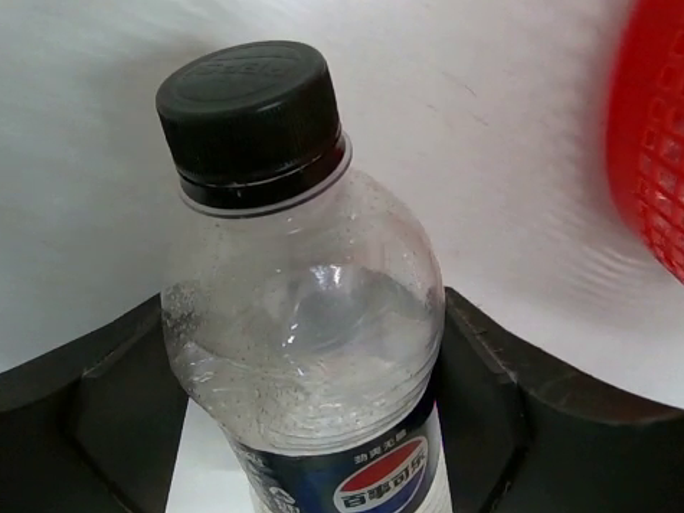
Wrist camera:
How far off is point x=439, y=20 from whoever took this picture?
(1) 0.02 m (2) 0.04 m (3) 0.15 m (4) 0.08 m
3
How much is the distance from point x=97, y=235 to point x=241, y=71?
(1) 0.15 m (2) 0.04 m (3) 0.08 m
3
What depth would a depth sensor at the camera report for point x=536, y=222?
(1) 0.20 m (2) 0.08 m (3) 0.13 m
1
